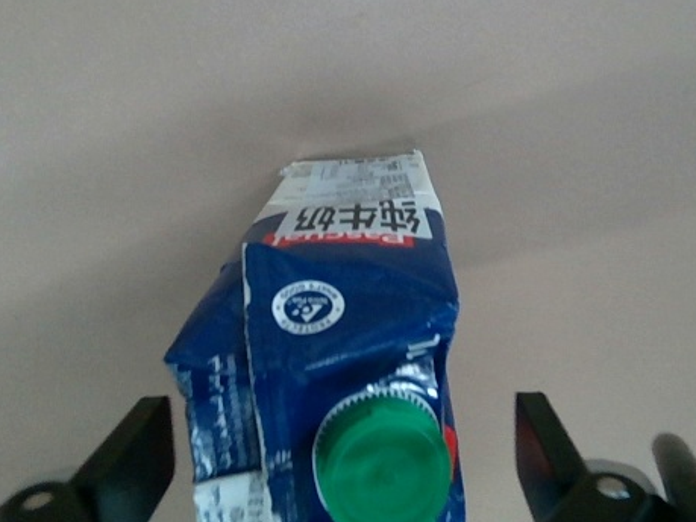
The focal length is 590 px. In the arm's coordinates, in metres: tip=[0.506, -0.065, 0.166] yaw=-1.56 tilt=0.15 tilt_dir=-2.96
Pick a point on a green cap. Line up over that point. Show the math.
Green cap: at (382, 478)
Where the gripper would land: (343, 404)
Offset right in the image: about 0.009 m
Offset up in the image: about 0.006 m, ignoring height (the point only appears below the landing spot because of the viewpoint)
Image right, in the arm's axes = (cos(yaw), sin(yaw)) = (cos(-1.56), sin(-1.56)) = (0.011, -1.000)
Image up, in the arm's axes = (-sin(yaw), cos(yaw)) = (1.000, 0.011)
Move = offset right * image right + offset up * image up = 0.009 * (0.011, -1.000) + 0.006 * (1.000, 0.011) = (0.006, -0.009) m
Goal = tip + move = (0.506, -0.065) + (0.006, -0.009) = (0.512, -0.074) m
Length of the move = sqrt(0.006^2 + (-0.009)^2) = 0.011 m
Lined up already (within 0.02 m)? 0.011 < 0.02, so yes
